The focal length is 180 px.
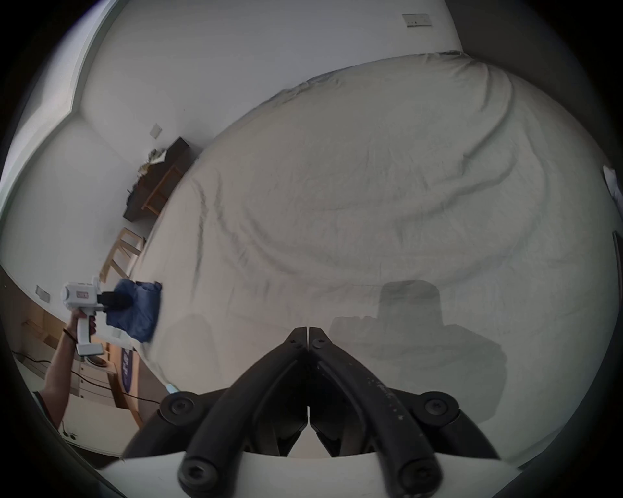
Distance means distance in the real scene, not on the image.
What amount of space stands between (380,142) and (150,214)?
251.0 cm

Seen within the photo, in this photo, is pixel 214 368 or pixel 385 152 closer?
pixel 214 368

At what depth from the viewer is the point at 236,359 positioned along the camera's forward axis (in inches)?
7.33

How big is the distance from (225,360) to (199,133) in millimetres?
1782

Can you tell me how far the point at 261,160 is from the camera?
1.355 feet

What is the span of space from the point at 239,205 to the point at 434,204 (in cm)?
32.9

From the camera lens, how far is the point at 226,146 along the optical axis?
0.747m

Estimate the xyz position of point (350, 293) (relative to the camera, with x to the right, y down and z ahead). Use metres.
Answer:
(0.036, 0.041, 0.164)

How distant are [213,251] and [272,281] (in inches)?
6.60

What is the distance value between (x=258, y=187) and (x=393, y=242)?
0.280 m

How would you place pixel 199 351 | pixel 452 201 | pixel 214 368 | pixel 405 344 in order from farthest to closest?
pixel 199 351, pixel 214 368, pixel 452 201, pixel 405 344

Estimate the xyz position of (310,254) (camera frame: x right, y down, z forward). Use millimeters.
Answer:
(-2, 6, 208)

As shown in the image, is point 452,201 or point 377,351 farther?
point 452,201

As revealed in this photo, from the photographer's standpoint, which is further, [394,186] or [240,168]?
[240,168]

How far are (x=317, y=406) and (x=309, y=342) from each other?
0.041 m

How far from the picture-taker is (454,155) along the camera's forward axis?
0.586 ft

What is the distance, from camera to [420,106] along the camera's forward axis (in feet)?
0.854

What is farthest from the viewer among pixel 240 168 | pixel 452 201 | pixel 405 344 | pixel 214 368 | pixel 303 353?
pixel 240 168

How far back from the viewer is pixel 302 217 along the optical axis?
0.244 metres

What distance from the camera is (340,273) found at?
180 mm

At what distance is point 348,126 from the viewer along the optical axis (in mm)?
320

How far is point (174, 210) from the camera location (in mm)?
657

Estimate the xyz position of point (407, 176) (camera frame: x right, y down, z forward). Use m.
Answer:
(0.120, -0.091, 0.199)
